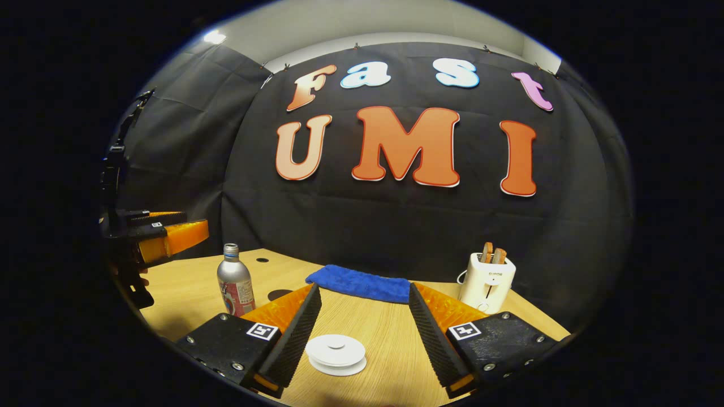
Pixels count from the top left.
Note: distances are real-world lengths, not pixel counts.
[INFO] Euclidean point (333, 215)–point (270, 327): 0.608 m
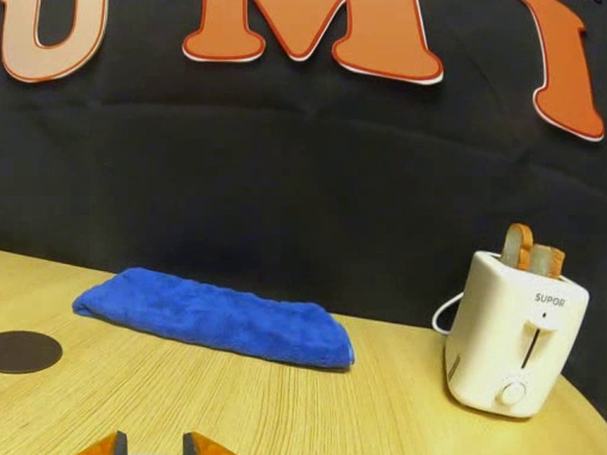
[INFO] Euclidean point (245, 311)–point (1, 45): 0.756 m
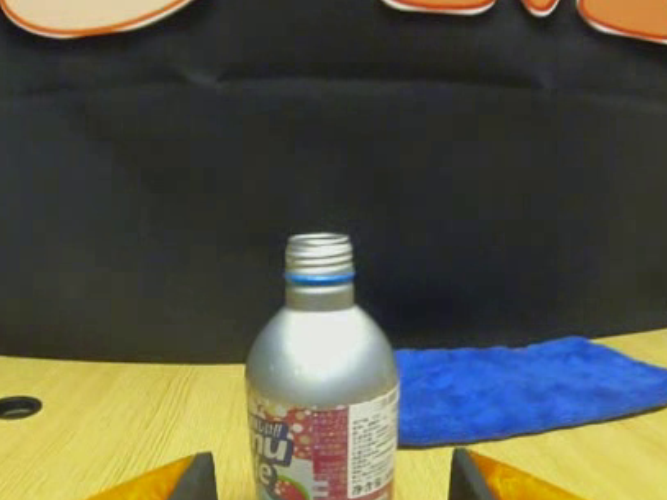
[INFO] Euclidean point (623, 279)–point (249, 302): 0.425 m
